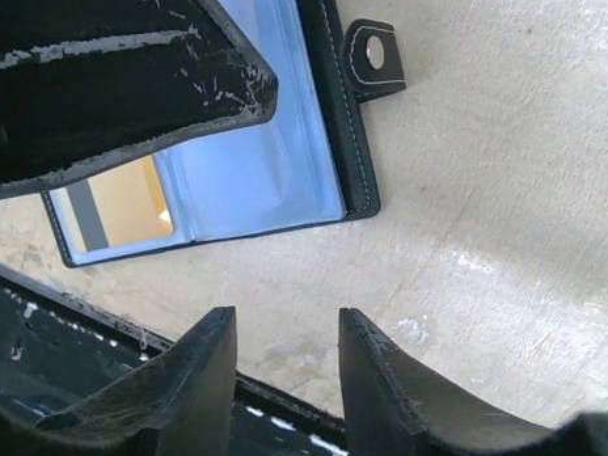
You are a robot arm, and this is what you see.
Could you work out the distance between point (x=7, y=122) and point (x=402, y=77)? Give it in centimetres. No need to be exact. 14 centimetres
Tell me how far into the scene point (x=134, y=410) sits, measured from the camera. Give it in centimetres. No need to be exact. 8 centimetres
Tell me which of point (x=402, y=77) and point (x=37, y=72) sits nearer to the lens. Point (x=37, y=72)
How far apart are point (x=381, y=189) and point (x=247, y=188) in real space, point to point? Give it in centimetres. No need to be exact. 5 centimetres
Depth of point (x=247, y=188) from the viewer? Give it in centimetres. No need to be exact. 23 centimetres
